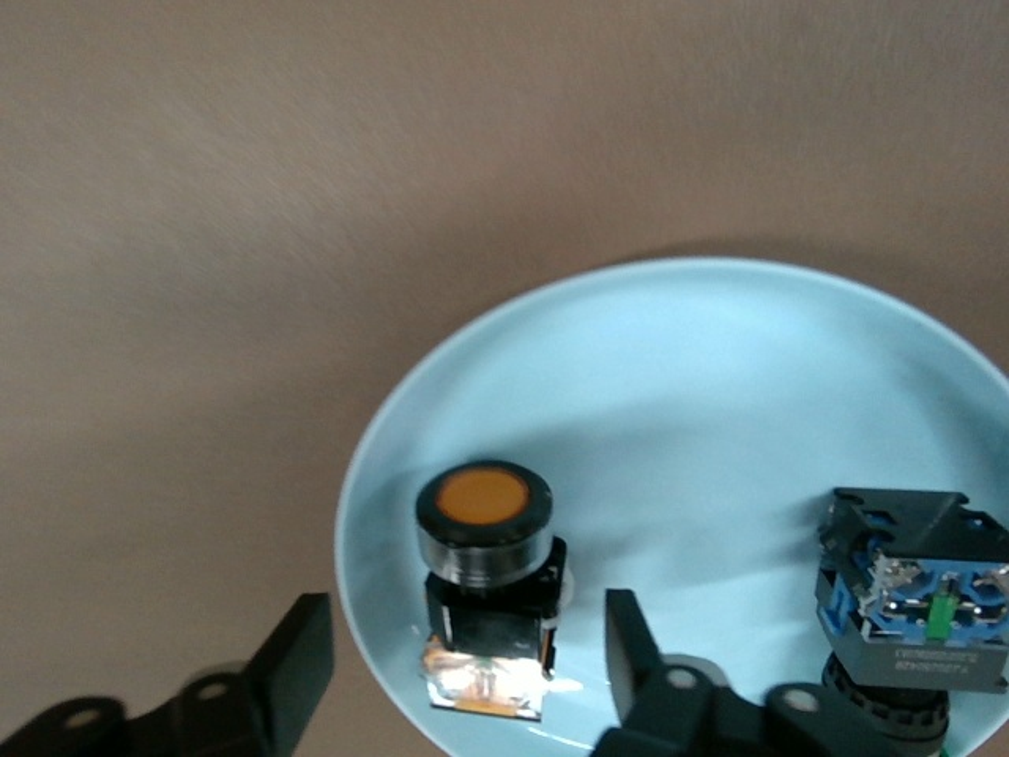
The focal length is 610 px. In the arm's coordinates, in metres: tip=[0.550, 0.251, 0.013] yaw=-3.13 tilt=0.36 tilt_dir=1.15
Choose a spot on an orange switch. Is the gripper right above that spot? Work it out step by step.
Orange switch: pixel (484, 581)
Going straight down, the gripper lands at: (471, 616)
Offset right in the image: about 0.006 m
Offset up in the image: about 0.022 m
Image right, in the arm's axes = (cos(yaw), sin(yaw)) = (cos(-3.13), sin(-3.13)) = (-1.000, -0.012)
Image up, in the arm's axes = (-sin(yaw), cos(yaw)) = (0.012, -1.000)
Move = offset right * image right + offset up * image up = 0.006 * (-1.000, -0.012) + 0.022 * (0.012, -1.000) = (-0.006, -0.022) m
Target = tip + move = (0.550, 0.251) + (-0.006, -0.022) = (0.544, 0.229) m
Distance to move = sqrt((-0.006)^2 + (-0.022)^2) = 0.023 m
Lined up (within 0.02 m)? 0.023 >= 0.02, so no
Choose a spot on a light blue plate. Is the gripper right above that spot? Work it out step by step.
Light blue plate: pixel (710, 409)
Going straight down, the gripper lands at: (471, 616)
Offset right in the image: about 0.060 m
Offset up in the image: about 0.054 m
Image right, in the arm's axes = (cos(yaw), sin(yaw)) = (cos(-3.13), sin(-3.13)) = (-1.000, -0.012)
Image up, in the arm's axes = (-sin(yaw), cos(yaw)) = (0.012, -1.000)
Move = offset right * image right + offset up * image up = 0.060 * (-1.000, -0.012) + 0.054 * (0.012, -1.000) = (-0.059, -0.055) m
Target = tip + move = (0.550, 0.251) + (-0.059, -0.055) = (0.491, 0.196) m
Distance to move = sqrt((-0.059)^2 + (-0.055)^2) = 0.081 m
Lined up (within 0.02 m)? 0.081 >= 0.02, so no
